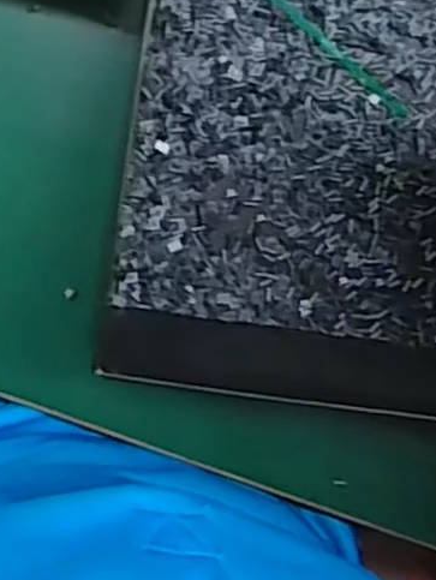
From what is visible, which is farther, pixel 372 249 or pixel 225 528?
pixel 372 249

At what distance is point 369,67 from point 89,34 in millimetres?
121

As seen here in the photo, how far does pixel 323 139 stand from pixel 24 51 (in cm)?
13.5

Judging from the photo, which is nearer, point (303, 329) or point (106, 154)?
point (106, 154)

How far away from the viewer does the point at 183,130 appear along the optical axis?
35.4cm

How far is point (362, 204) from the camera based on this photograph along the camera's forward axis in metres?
0.376

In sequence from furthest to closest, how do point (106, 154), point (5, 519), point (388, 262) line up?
point (388, 262), point (106, 154), point (5, 519)

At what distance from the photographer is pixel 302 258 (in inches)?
14.93

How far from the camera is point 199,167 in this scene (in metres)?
0.360

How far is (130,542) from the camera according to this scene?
0.283 m

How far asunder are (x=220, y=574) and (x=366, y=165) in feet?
0.601

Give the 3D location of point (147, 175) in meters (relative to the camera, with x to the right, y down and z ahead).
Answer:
(-0.031, -0.049, 0.358)

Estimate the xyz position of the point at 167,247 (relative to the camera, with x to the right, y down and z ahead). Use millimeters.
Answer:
(-22, -19, 367)

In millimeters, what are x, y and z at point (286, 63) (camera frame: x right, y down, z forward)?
(29, -97, 352)

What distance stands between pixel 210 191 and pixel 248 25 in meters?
0.073

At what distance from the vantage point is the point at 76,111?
34.8 cm

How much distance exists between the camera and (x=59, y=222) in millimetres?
362

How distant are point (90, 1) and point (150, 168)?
0.244 ft

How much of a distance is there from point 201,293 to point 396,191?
98mm

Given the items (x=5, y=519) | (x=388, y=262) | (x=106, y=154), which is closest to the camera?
(x=5, y=519)

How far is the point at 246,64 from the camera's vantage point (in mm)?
350

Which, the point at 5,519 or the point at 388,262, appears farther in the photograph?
the point at 388,262

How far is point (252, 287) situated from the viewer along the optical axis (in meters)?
0.378
